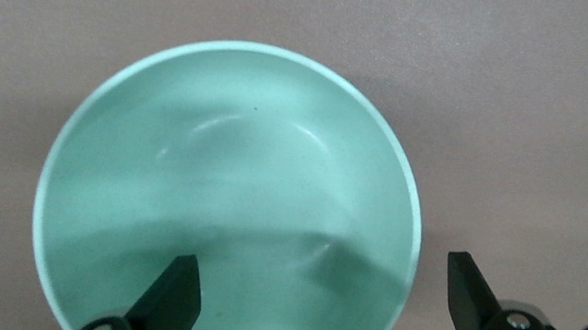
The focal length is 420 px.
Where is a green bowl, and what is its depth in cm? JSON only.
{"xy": [225, 194], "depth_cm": 18.6}
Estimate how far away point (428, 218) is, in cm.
19.7
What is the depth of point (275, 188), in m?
0.187
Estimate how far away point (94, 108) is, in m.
0.147
